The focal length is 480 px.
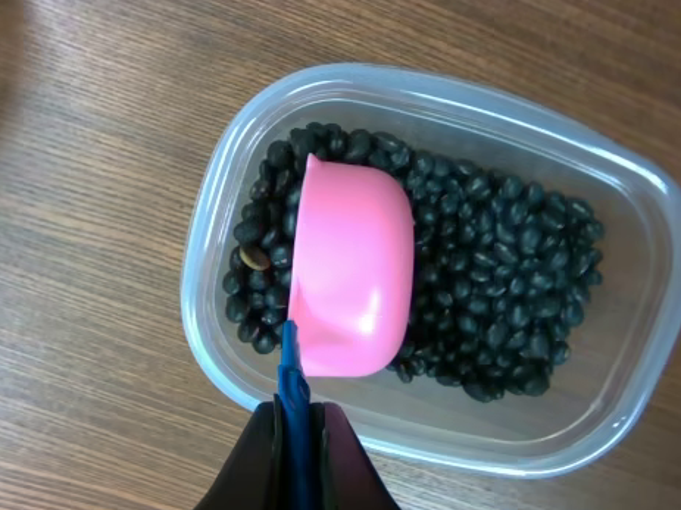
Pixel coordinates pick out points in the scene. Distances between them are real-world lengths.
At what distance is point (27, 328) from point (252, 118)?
0.526 ft

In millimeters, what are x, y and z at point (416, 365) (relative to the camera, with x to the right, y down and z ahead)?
(31, 46, 200)

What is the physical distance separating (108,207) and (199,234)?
0.090 m

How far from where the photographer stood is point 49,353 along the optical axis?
0.215 m

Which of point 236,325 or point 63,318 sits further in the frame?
point 63,318

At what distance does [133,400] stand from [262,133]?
15.4cm

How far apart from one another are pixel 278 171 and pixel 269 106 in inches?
1.34

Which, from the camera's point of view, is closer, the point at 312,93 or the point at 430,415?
the point at 312,93

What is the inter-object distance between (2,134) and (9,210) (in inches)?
1.33

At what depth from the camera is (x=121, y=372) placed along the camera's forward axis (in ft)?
0.726

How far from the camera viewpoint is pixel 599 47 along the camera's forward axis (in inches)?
8.79

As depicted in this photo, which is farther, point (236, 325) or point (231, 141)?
point (236, 325)

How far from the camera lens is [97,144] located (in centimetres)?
20.3

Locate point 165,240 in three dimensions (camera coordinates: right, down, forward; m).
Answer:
(-0.081, -0.007, 0.213)

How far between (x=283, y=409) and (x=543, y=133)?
119mm

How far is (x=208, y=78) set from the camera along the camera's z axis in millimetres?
204

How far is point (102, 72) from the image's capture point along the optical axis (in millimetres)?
198

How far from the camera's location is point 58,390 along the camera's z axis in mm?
219

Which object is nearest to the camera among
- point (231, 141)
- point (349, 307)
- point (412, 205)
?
point (231, 141)

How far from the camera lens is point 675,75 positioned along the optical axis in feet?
0.754

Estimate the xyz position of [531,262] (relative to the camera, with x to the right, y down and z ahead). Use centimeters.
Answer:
(7.5, 0.3, 19.6)

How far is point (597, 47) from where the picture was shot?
0.223m

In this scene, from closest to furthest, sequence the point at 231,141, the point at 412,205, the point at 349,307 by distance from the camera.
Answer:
the point at 231,141
the point at 349,307
the point at 412,205
